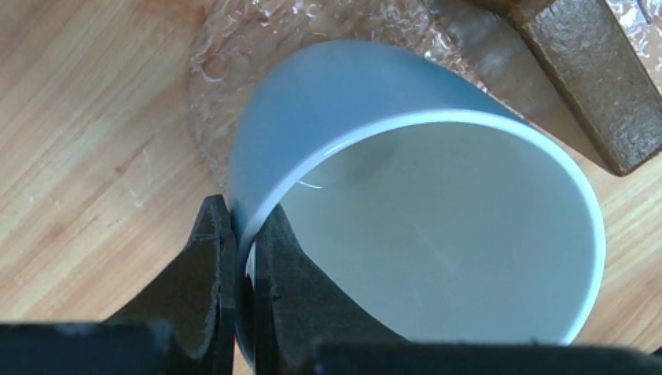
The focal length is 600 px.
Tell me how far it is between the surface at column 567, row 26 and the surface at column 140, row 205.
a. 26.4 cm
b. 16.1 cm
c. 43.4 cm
b.
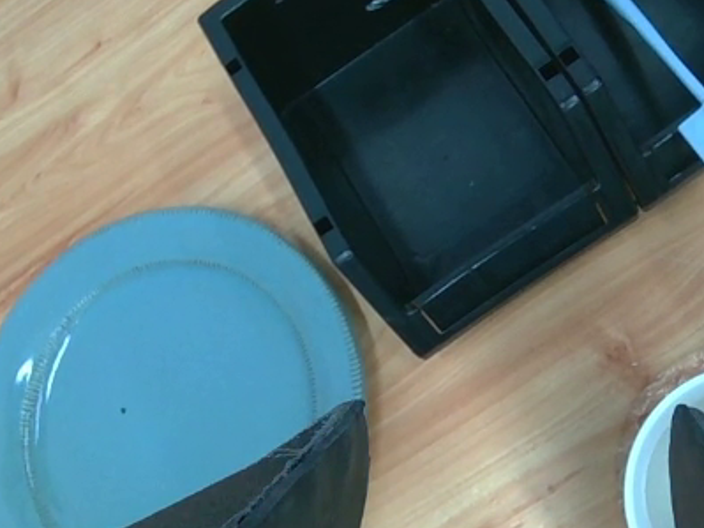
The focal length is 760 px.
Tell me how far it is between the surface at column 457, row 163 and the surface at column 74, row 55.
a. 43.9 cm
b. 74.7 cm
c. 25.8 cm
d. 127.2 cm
c.
